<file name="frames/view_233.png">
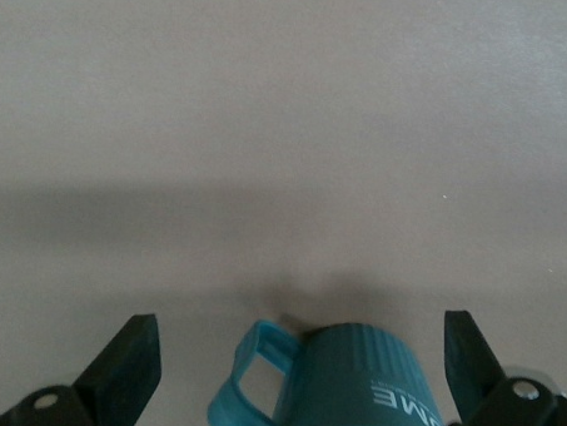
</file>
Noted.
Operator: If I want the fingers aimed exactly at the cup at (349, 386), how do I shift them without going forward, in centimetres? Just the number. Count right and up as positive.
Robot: (+1.7, -3.9)
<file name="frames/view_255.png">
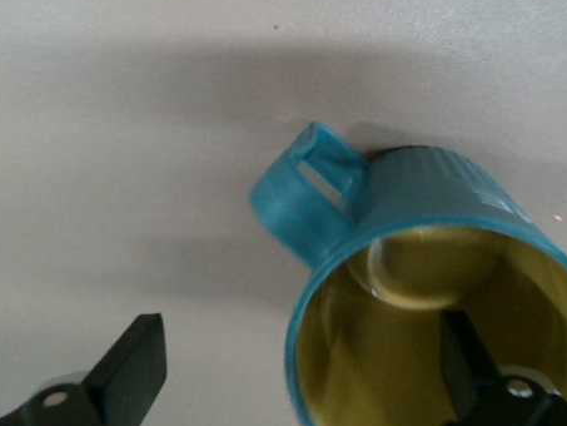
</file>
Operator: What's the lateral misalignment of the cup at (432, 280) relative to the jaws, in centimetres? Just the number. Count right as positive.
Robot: +5.3
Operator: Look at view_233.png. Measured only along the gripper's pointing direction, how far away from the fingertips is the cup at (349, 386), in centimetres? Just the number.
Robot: 2.3
